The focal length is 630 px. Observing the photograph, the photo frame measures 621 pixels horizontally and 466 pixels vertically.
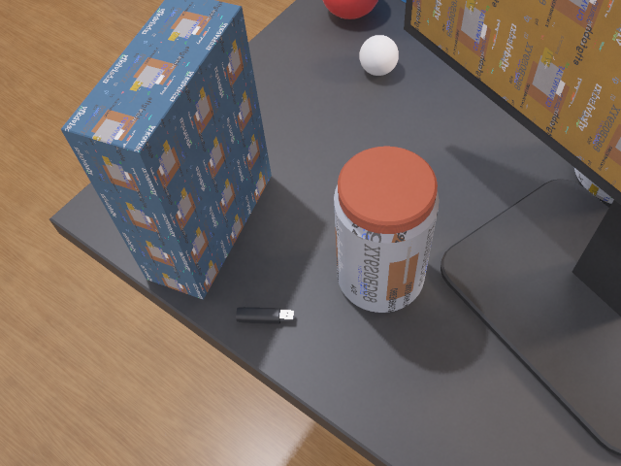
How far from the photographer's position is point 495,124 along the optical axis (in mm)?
661

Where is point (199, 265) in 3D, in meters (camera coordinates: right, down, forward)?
(-0.094, 0.028, 0.537)

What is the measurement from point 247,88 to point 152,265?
0.563 ft

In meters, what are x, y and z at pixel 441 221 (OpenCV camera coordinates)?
(0.124, -0.011, 0.600)

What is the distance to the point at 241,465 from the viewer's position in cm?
125.0

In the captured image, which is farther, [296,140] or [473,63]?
[296,140]

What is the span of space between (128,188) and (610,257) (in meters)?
0.371

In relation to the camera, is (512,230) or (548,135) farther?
(512,230)

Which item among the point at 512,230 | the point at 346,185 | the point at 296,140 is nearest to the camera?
the point at 346,185

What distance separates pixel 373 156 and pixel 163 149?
0.497 feet

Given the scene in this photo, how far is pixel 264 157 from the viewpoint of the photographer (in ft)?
1.991

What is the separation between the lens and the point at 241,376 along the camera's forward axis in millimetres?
1350

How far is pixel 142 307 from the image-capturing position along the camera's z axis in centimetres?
145.3

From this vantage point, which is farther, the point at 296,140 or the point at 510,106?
the point at 296,140

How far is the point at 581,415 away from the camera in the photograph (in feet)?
1.591

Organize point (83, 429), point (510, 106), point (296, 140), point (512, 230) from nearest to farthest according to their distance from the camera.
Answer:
1. point (510, 106)
2. point (512, 230)
3. point (296, 140)
4. point (83, 429)

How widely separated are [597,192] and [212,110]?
366mm

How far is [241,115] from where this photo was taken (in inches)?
20.75

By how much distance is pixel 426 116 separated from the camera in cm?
67.3

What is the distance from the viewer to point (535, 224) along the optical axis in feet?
1.904

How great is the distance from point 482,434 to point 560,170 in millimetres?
279

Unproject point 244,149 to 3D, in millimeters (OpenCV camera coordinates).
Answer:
(-58, -73, 555)

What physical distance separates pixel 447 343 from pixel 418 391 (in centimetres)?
5.0
